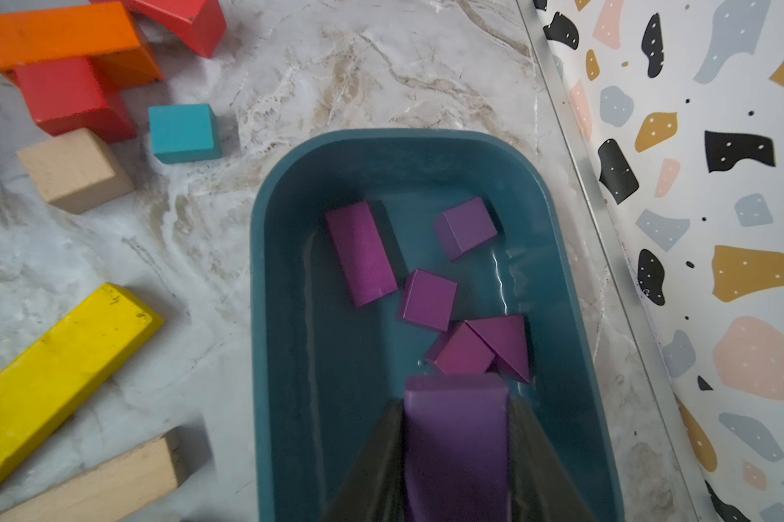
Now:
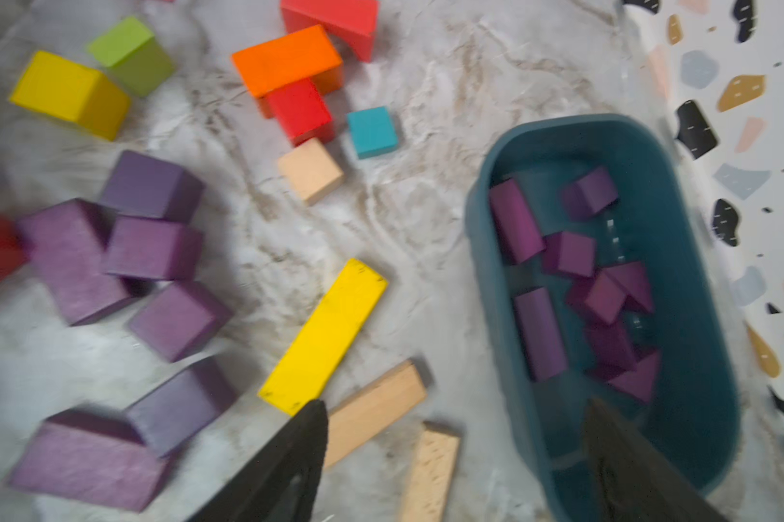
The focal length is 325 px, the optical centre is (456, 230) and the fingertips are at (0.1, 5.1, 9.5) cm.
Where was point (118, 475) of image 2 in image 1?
out of view
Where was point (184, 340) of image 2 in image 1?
out of view
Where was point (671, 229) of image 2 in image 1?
[554, 277]
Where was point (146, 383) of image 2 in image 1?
out of view
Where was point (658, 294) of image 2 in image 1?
[539, 358]
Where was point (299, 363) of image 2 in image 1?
out of view
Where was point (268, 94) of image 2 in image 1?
[17, 68]
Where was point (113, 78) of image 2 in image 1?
out of view
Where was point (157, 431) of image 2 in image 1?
out of view
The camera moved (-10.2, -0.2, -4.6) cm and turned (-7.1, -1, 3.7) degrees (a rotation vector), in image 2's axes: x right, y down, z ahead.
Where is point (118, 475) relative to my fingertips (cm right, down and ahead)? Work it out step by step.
Same point in image 1: out of view, so can't triangulate
Depth by eye ~ 16.4 cm
Right of the camera ~ -17.1 cm
Down from the camera ~ 11.6 cm
Offset = (right, down, depth) - fingertips = (-17.1, 11.6, 16.4) - (0.1, 5.1, 9.5) = (-17.2, 6.5, 6.9) cm
If I closed now, would that point be between the fingertips? no
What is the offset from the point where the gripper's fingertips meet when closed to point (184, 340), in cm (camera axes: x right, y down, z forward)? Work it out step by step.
Same point in image 1: out of view, so can't triangulate
Depth by eye ~ 16.7 cm
Right of the camera ~ -14.0 cm
Down from the camera ~ 5.3 cm
Offset = (right, down, depth) - fingertips = (-14.0, 5.3, 16.7) - (0.1, 5.1, 9.5) = (-14.1, 0.2, 7.2) cm
If I closed now, would that point be between the fingertips? no
